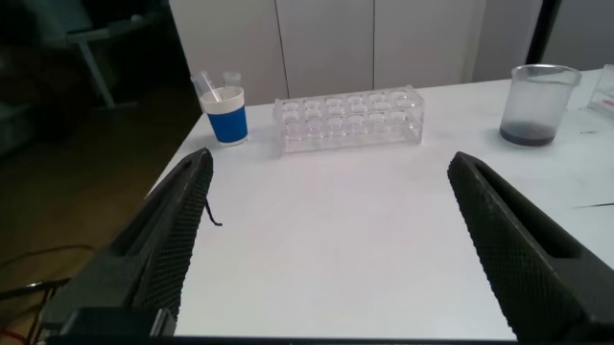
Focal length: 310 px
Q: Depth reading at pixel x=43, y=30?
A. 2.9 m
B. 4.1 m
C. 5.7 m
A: A
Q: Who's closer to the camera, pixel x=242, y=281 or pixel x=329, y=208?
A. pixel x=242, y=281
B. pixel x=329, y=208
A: A
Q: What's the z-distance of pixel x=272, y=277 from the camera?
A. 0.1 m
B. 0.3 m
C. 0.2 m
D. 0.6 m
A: B
